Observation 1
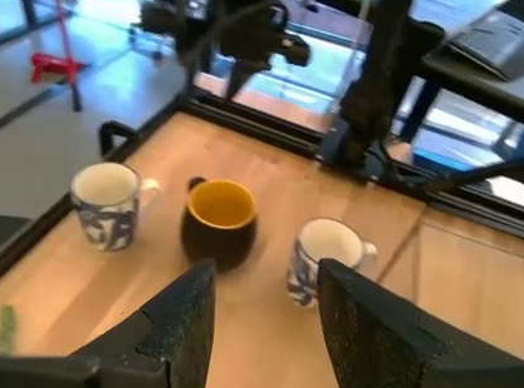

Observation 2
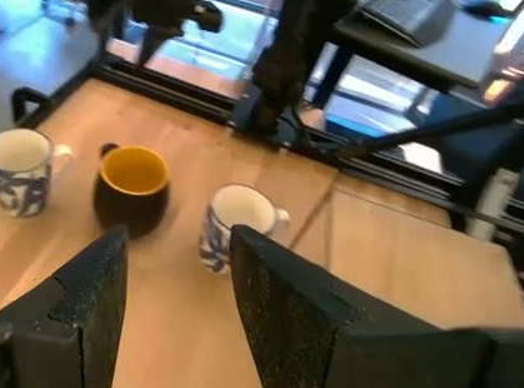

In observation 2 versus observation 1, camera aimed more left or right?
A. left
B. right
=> B. right
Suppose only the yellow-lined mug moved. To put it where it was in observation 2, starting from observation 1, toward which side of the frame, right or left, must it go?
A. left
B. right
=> A. left
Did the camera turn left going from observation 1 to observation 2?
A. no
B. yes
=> A. no
